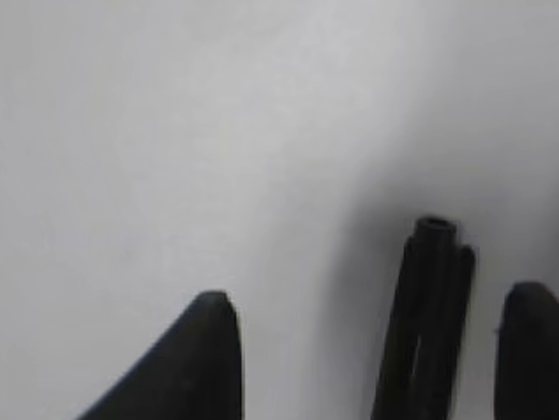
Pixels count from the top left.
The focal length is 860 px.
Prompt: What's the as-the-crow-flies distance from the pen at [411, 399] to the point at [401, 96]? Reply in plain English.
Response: The distance is about 0.055 m.

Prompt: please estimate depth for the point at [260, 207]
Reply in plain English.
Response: It's about 0.164 m away.

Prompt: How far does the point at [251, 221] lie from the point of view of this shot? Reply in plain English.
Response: 0.165 m or so.

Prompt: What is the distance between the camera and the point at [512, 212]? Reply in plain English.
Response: Around 0.153 m.

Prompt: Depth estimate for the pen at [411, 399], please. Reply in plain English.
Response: Its depth is about 0.158 m.

